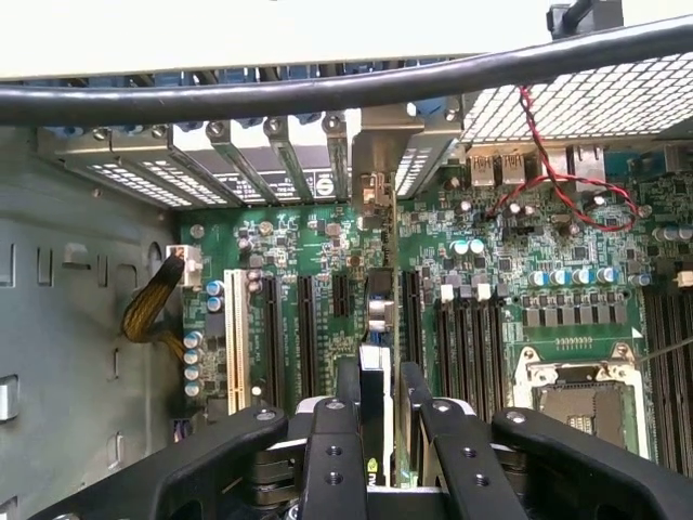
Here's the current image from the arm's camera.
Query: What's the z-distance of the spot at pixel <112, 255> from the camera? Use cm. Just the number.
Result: 19.7
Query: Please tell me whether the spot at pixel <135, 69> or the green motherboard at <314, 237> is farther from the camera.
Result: green motherboard at <314, 237>
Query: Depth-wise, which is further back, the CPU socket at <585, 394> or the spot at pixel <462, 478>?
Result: CPU socket at <585, 394>
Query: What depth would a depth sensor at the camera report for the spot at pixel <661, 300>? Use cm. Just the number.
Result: 24.8
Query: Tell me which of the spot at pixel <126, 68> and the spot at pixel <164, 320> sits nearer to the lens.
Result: spot at pixel <126, 68>
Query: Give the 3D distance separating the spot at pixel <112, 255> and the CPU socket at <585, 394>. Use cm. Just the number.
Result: 26.5
